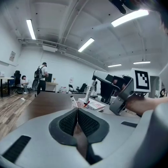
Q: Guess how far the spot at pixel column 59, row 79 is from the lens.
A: I'd estimate 3213 millimeters.
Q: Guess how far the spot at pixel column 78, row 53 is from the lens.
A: I'd estimate 3711 millimeters.
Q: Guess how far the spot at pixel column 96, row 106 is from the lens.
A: I'd estimate 423 millimeters.
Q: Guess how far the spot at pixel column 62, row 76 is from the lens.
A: I'd estimate 3330 millimeters.
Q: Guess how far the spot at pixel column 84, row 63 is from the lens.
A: I'd estimate 4286 millimeters.
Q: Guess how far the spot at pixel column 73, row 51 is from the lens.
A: I'd estimate 3412 millimeters.
